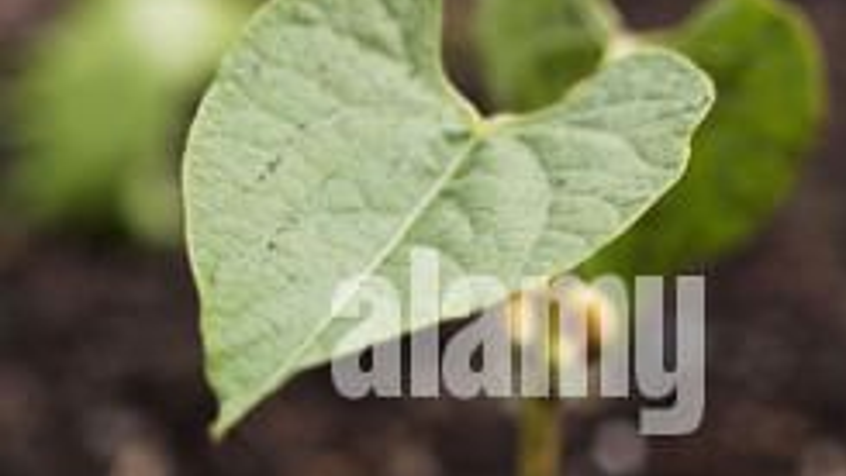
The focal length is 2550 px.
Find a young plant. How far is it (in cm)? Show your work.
Position in the image: (467, 181)
Opposite edges: (205, 291), (799, 22)
Apparent size = √((799 - 205)² + (291 - 22)²) = 652 px
True size ≈ 6.9 cm
Depth = focal length · true size / apparent size = 2550 · 6.9 / 652 = 27.0 cm
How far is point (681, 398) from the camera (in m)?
0.444
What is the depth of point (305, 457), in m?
0.426
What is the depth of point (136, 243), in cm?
49.0
